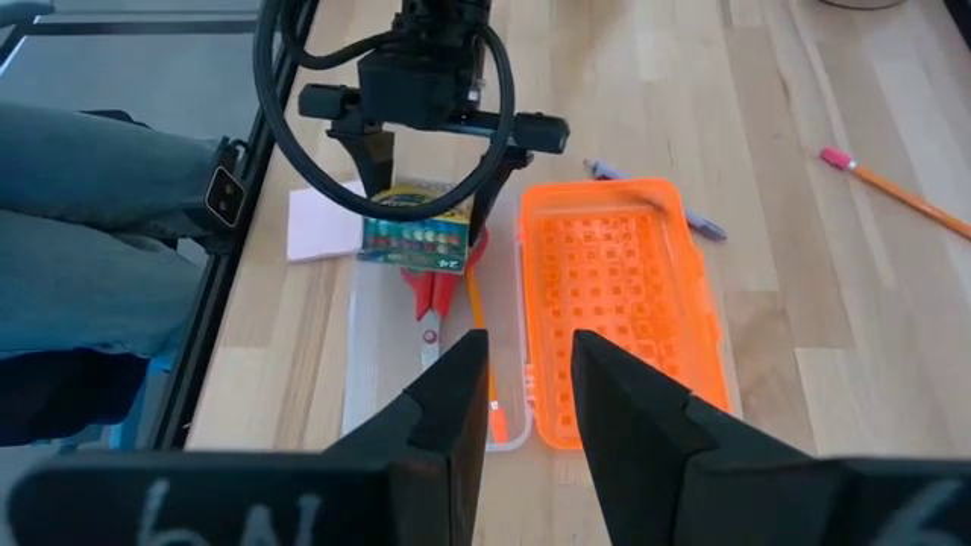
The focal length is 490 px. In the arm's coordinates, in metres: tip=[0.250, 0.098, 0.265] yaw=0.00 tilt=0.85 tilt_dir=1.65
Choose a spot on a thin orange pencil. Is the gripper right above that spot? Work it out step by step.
Thin orange pencil: at (475, 304)
Where the gripper would land: (534, 477)
Gap right in the image ~ -0.044 m
Gap up in the image ~ 0.135 m
Image right, in the arm's axes = (cos(yaw), sin(yaw)) = (cos(0.00), sin(0.00)) = (1.000, 0.000)
Image up, in the arm's axes = (-sin(yaw), cos(yaw)) = (0.000, 1.000)
Move = gap right * image right + gap up * image up = -0.044 * (1.000, 0.000) + 0.135 * (0.000, 1.000) = (-0.044, 0.135) m
New position = tip + move = (0.250, 0.098) + (-0.044, 0.135) = (0.206, 0.233) m
Distance to move = sqrt((-0.044)**2 + 0.135**2) = 0.142 m
Lined up (within 0.02 m)? 0.142 >= 0.02, so no
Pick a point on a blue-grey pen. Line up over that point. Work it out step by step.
Blue-grey pen: at (691, 222)
Where the gripper would land: (534, 477)
Gap right in the image ~ 0.146 m
Gap up in the image ~ 0.209 m
Image right, in the arm's axes = (cos(yaw), sin(yaw)) = (cos(0.00), sin(0.00)) = (1.000, 0.000)
Image up, in the arm's axes = (-sin(yaw), cos(yaw)) = (0.000, 1.000)
Move = gap right * image right + gap up * image up = 0.146 * (1.000, 0.000) + 0.209 * (0.000, 1.000) = (0.146, 0.209) m
New position = tip + move = (0.250, 0.098) + (0.146, 0.209) = (0.396, 0.307) m
Distance to move = sqrt(0.146**2 + 0.209**2) = 0.255 m
Already lined up (within 0.02 m)? 0.255 >= 0.02, so no
